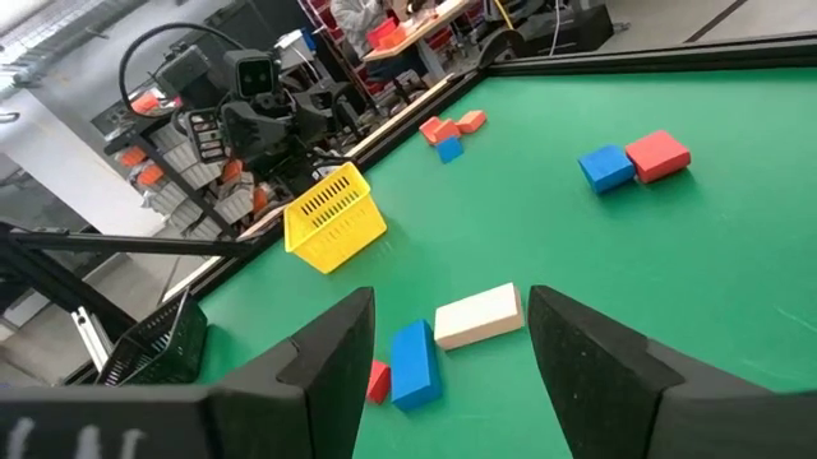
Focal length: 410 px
Query: Which direction, right or left as seen in the image, should the red block @ [659, 157] be nudged to get it farther from the blue block @ [415, 370]?
Result: Right
Query: For a person standing opposite the camera and facing it, which side of the red block @ [659, 157] is the blue block @ [415, 370] on from their point of view, left or right?
Result: Right
Query: If a printer prints this photo starting from its top edge, which of the red block @ [659, 157] or the blue block @ [415, 370] gets printed first?
Result: The red block
Query: With scissors working up from the picture's bottom, which of the blue block @ [415, 370] or the red block @ [659, 157] do they reach first?
Result: The blue block
